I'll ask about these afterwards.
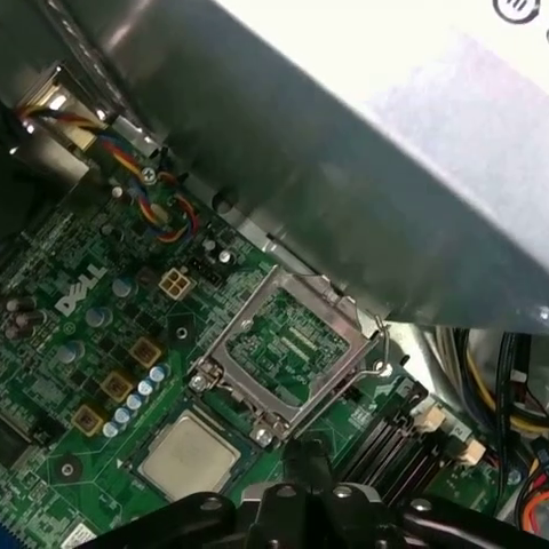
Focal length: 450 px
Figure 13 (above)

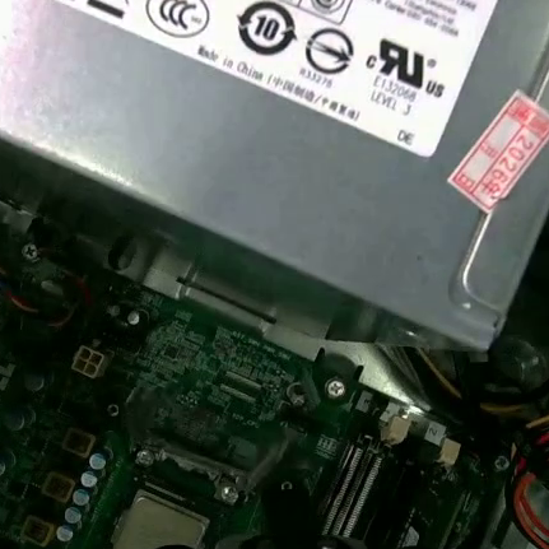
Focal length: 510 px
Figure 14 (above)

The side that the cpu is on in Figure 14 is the left.
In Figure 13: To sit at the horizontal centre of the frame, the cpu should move right.
